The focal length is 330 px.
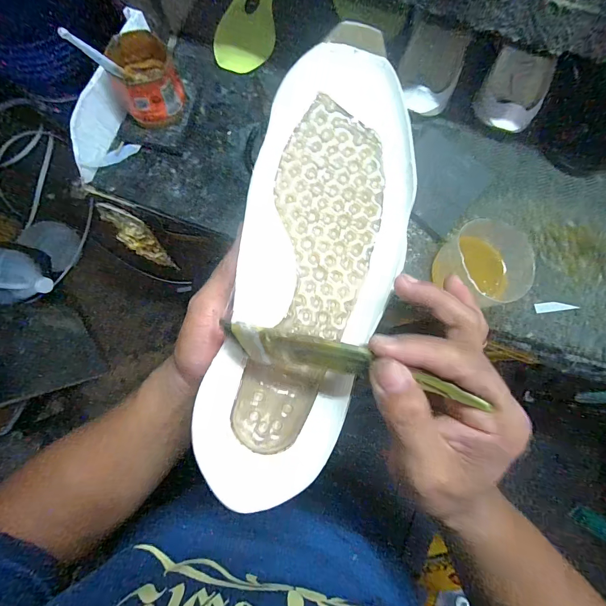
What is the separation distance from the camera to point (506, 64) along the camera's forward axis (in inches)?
18.18

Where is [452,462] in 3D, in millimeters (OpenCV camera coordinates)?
(76, 82, 168)

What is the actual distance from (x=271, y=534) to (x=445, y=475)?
0.699 ft

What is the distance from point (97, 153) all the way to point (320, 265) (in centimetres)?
41.0

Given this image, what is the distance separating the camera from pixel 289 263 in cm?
22.5

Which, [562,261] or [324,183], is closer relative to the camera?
[324,183]

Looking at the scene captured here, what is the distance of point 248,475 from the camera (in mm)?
203

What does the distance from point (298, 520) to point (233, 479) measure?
0.155 metres

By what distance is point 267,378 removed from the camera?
221 millimetres

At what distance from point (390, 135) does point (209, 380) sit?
0.678 ft

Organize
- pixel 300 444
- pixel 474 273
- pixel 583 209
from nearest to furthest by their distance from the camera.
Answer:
pixel 300 444 < pixel 474 273 < pixel 583 209

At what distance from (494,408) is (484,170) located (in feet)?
1.384

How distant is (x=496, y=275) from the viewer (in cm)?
40.5

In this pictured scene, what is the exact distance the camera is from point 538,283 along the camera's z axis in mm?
431

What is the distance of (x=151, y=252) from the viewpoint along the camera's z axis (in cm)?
59.1

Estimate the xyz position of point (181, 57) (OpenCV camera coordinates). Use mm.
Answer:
(-180, -365, 490)

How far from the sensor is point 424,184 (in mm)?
453

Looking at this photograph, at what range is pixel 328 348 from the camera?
0.588 feet

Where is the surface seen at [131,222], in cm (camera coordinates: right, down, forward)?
(-26.8, -12.6, 51.5)

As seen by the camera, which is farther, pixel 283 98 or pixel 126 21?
pixel 126 21

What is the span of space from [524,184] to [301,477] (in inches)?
19.22

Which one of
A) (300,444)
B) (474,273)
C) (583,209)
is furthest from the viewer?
(583,209)

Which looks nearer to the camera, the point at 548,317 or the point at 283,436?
the point at 283,436
